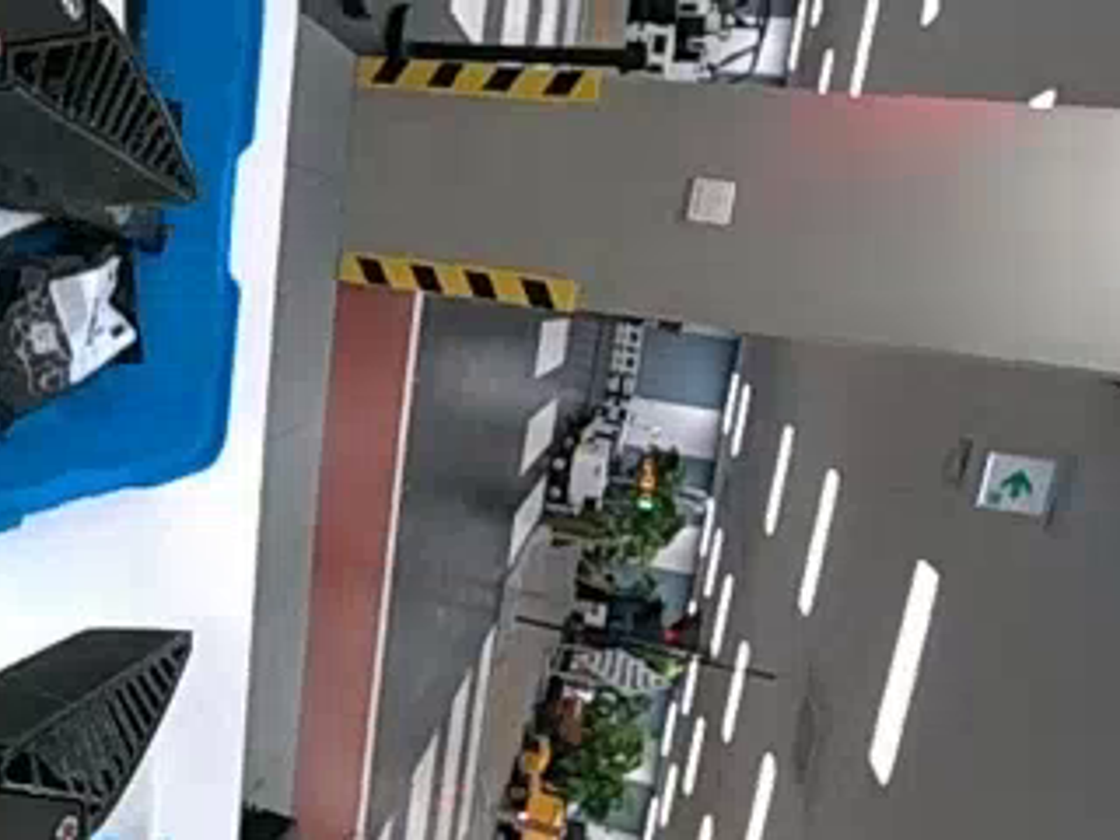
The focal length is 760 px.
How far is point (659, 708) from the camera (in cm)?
1222.5
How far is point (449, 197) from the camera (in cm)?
242.9
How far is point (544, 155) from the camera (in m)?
2.341
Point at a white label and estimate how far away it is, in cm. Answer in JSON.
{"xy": [1016, 481], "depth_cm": 295.4}
